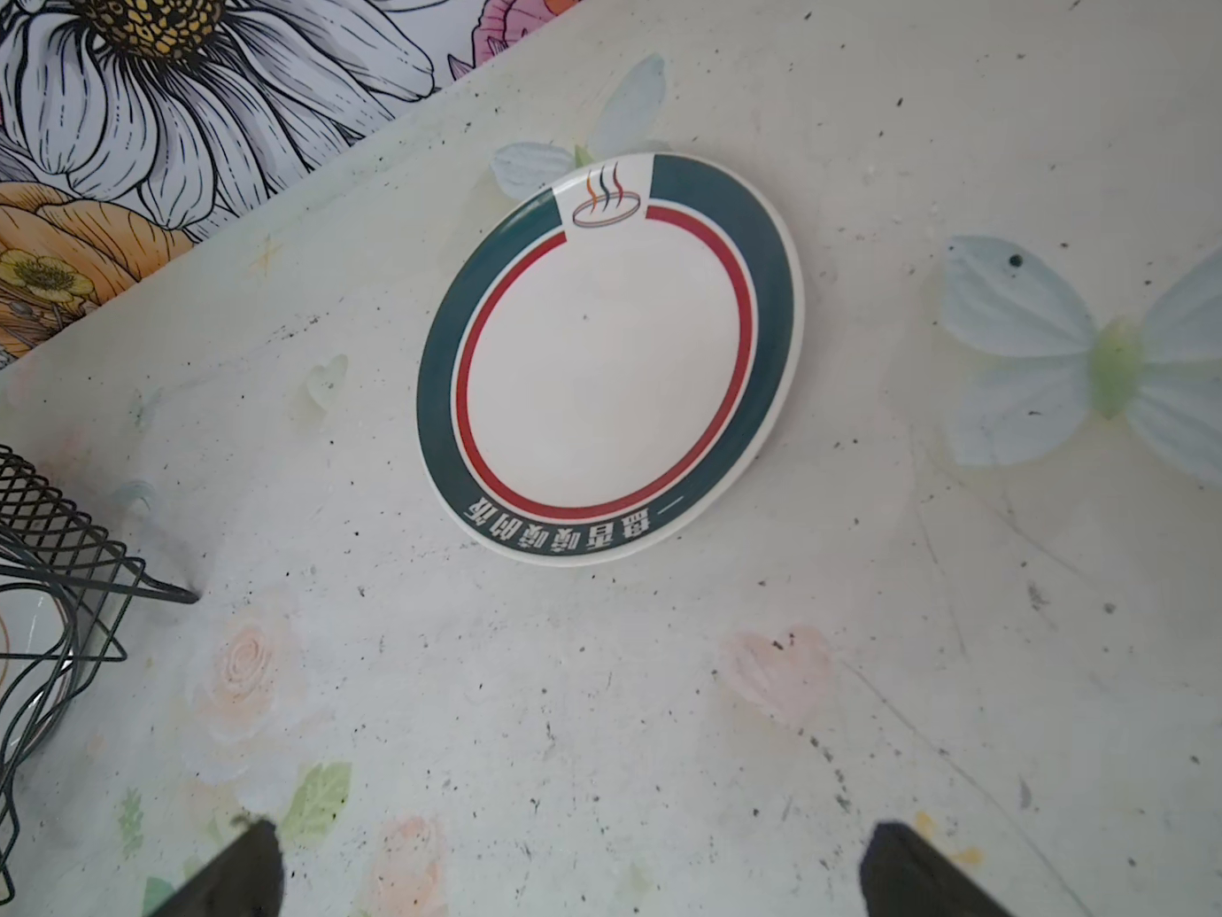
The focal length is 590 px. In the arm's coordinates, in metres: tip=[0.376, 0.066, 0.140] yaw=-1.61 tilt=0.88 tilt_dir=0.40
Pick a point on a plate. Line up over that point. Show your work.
Plate: at (617, 326)
Where the gripper would land: (738, 782)
Error right in the picture ≈ -0.037 m
Error up in the picture ≈ 0.179 m
Picture right, in the arm's axes = (cos(yaw), sin(yaw)) = (cos(-1.61), sin(-1.61)) = (-0.039, -0.999)
Picture up, in the arm's axes = (-sin(yaw), cos(yaw)) = (0.999, -0.039)
Move = error right × picture right + error up × picture up = -0.037 × (-0.039, -0.999) + 0.179 × (0.999, -0.039) = (0.180, 0.030) m
Target = tip + move = (0.376, 0.066) + (0.180, 0.030) = (0.556, 0.096) m
Distance to move = √(0.180² + 0.030²) = 0.182 m
Lined up to begin with (within 0.02 m)? 0.182 ≥ 0.02, so no
